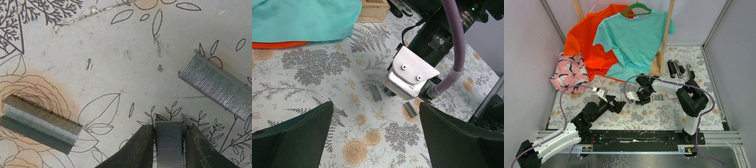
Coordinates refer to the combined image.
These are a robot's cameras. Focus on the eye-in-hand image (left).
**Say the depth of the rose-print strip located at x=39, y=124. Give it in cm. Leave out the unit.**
14.3

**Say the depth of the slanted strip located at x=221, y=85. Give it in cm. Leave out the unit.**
13.5

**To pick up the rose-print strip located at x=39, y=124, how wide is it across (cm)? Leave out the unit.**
1.5

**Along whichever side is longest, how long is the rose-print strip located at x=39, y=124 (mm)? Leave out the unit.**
35

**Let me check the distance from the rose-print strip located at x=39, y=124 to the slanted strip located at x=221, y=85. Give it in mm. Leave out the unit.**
82

